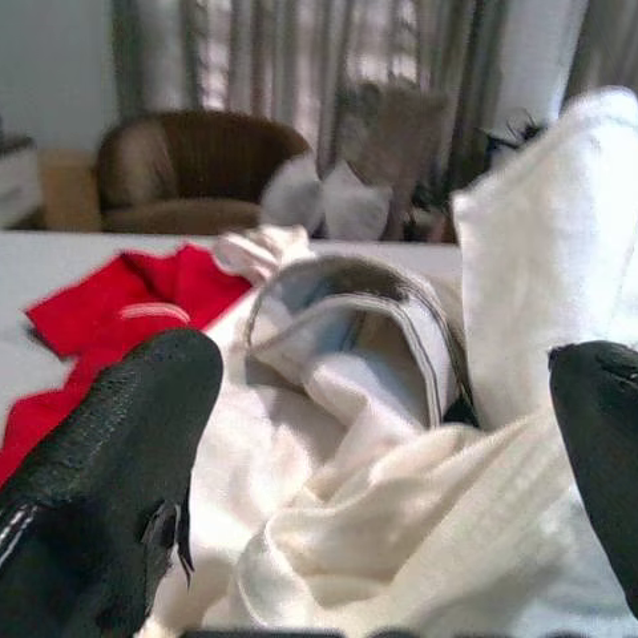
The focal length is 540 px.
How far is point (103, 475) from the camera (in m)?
0.061
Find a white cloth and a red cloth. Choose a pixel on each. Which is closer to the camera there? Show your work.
White cloth: pixel (549, 225), depth ≈ 17.9 cm
Red cloth: pixel (124, 289), depth ≈ 42.0 cm
Depths: 17.9 < 42.0
Closer to the camera: white cloth
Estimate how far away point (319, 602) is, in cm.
13.2
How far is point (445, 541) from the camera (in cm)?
12.0
